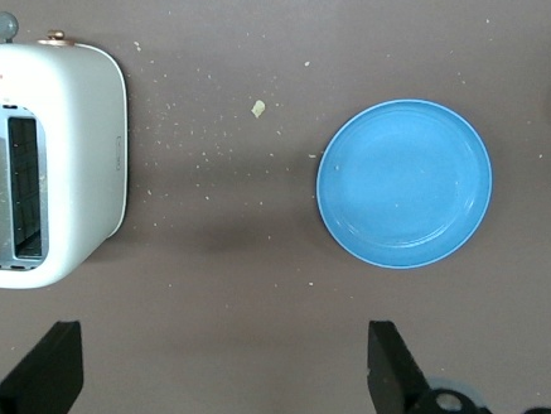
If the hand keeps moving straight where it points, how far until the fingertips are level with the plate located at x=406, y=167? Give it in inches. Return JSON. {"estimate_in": 16.1}
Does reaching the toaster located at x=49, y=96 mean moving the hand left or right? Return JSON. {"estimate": "left"}
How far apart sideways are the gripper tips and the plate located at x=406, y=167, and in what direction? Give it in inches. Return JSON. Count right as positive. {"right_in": 7.2}
